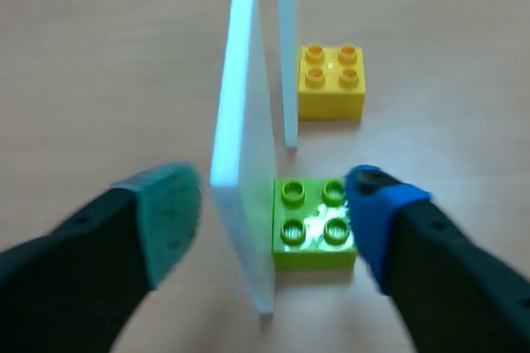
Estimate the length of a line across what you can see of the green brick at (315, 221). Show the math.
True span: about 3.9 cm
Edge pixels: (315, 178), (315, 270)
Span in the image = 270 - 178 = 92 px
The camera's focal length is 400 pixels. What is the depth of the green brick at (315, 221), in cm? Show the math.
Depth = focal length * true span / span in the image = 400 * 3.9 / 92 = 17.0 cm
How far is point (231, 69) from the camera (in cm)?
9.8
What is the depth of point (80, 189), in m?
0.188
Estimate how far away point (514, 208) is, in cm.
17.5
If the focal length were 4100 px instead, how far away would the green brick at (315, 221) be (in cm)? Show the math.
Depth = focal length * true span / span in the image = 4100 * 3.9 / 92 = 173.8 cm
